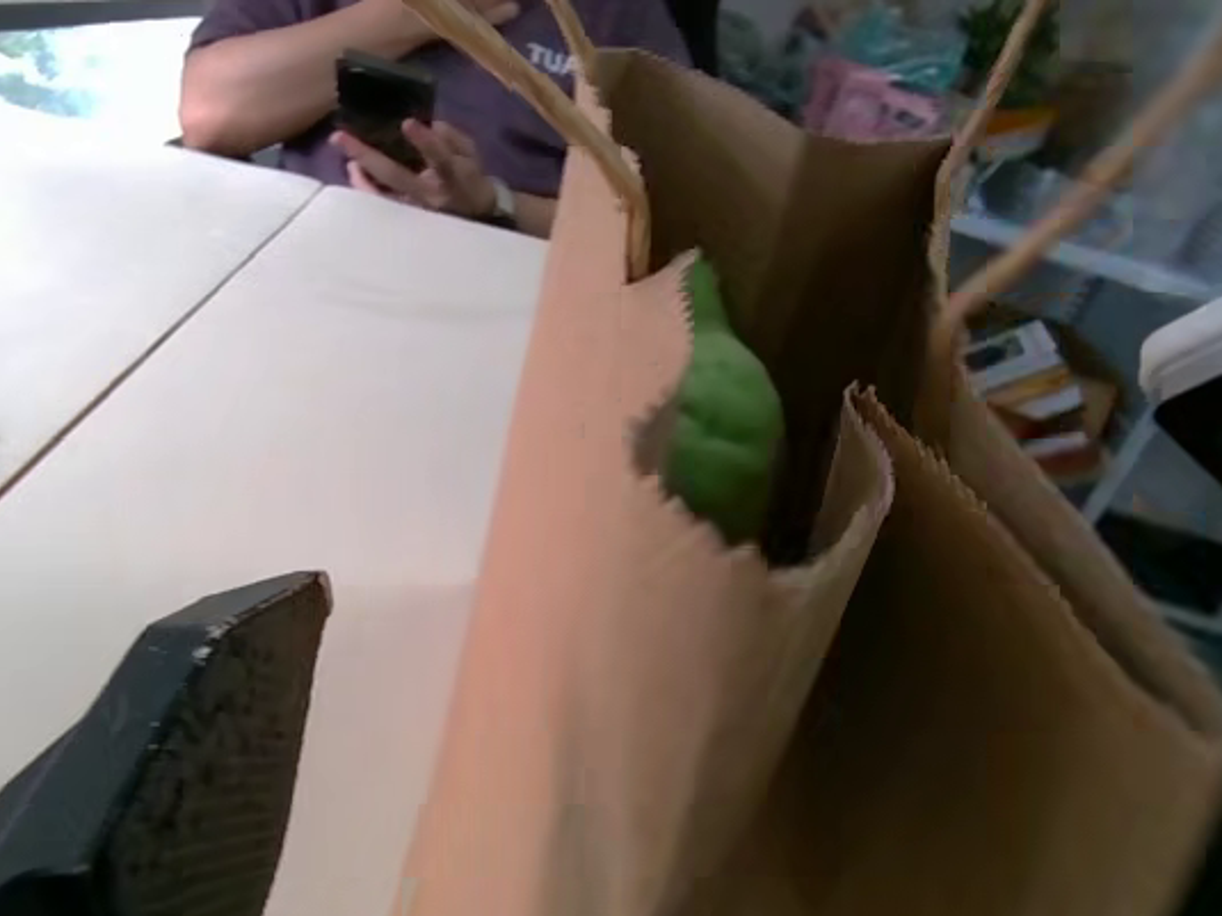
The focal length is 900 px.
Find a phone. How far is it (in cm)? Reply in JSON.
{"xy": [380, 94], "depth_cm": 74.5}
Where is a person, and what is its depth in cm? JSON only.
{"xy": [277, 67], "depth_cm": 87.7}
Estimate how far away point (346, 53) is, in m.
0.723
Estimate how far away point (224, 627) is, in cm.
7.4
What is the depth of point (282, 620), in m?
0.088
